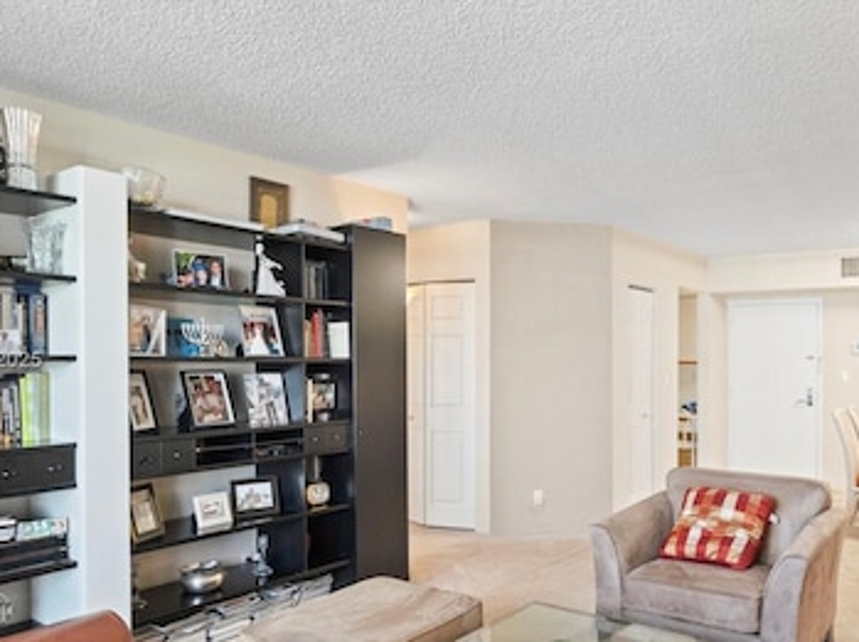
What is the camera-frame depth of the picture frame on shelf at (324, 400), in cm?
402.3
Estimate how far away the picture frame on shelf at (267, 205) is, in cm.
393.0
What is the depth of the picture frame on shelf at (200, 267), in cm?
348.0
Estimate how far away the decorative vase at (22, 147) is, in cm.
279.1
